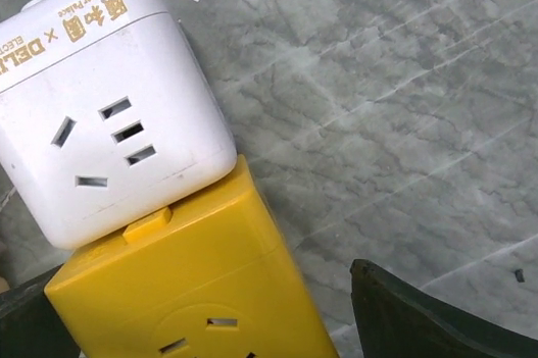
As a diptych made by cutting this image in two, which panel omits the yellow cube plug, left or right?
right
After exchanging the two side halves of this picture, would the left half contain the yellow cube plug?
no
